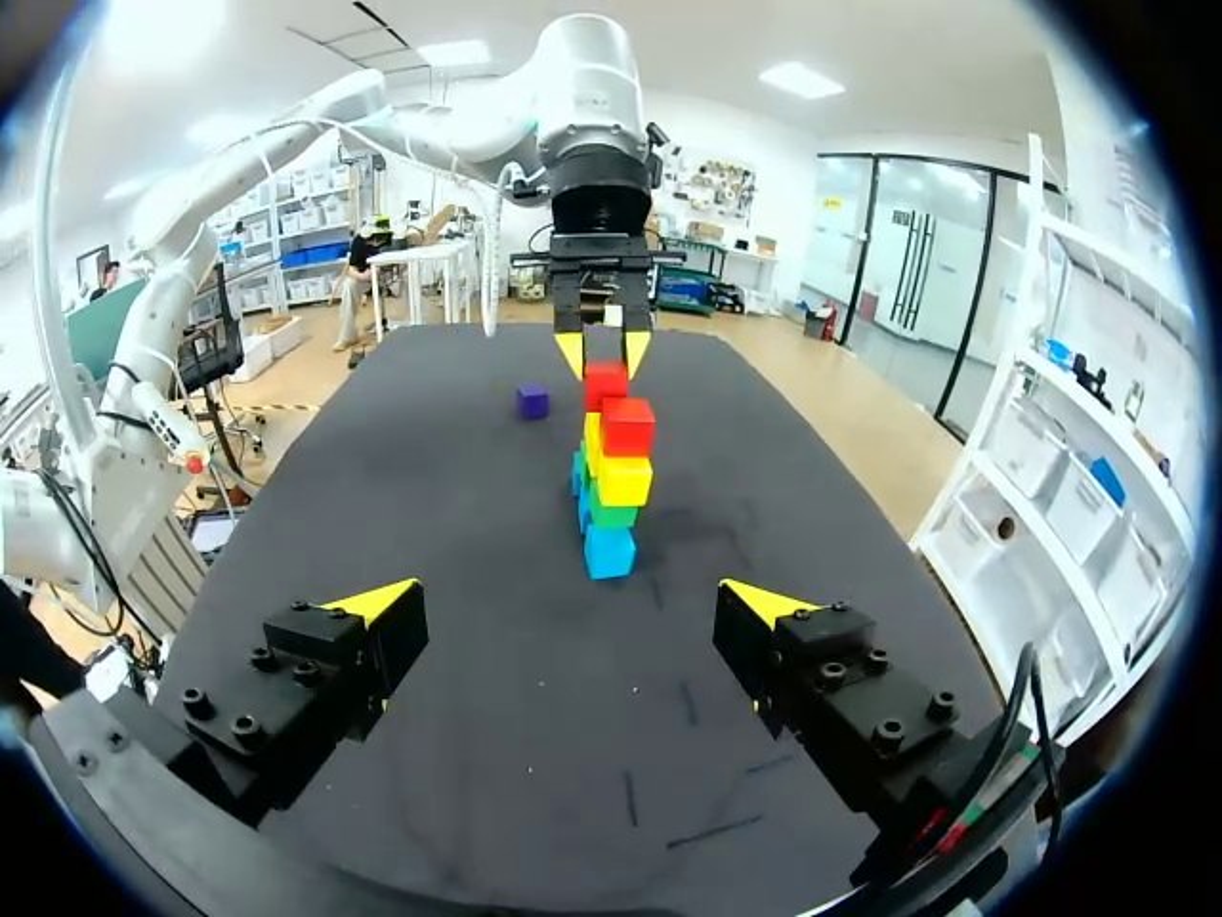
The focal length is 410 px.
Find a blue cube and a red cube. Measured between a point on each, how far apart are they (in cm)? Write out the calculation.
Blue cube: at (608, 545), depth ≈ 27.9 cm
Red cube: at (631, 425), depth ≈ 25.2 cm
Gap in the image plane ≈ 8.4 cm
Depth gap = 27.9 - 25.2 = 2.7 cm
Total distance = √(gap in the image plane² + depth gap²) = √(8.4² + 2.7²) = 8.8 cm
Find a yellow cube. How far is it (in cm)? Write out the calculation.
Pixel: (625, 478)
Edge pixels: (596, 482), (650, 482)
Size in pixels = 650 - 596 = 54 px
Physical size ≈ 3.5 cm
Distance from the camera = focal length · physical size / size in pixels = 410 · 3.5 / 54 = 26.6 cm
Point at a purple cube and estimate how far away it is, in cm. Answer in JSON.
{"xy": [531, 396], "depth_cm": 46.2}
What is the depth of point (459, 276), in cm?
250.8
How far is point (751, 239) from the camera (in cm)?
406.7
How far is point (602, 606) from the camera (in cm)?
26.8
